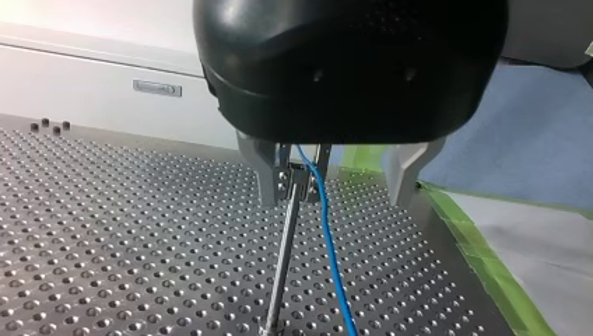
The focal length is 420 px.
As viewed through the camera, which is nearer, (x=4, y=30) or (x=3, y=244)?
(x=3, y=244)

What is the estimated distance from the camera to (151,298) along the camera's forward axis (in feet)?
1.012

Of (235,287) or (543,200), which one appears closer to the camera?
(235,287)

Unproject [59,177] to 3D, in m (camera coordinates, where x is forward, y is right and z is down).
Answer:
(0.464, -0.263, -0.005)

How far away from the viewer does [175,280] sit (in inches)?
13.09

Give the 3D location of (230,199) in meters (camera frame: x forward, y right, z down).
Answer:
(0.492, -0.083, 0.021)

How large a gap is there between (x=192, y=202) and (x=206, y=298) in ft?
0.541

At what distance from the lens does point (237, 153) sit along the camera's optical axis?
0.646m

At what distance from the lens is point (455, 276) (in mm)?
416

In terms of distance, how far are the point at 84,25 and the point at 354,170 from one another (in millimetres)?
994

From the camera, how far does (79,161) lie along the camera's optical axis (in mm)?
514

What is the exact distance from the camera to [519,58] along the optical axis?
114.1 cm

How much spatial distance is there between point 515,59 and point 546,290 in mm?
911

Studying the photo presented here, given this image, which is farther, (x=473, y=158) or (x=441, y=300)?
(x=473, y=158)

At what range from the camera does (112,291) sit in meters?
0.309

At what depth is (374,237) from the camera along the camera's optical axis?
0.463 metres

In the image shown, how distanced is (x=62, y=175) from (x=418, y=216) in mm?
423

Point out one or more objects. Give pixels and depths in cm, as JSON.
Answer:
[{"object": "thin post", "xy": [283, 258], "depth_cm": 27.6}]
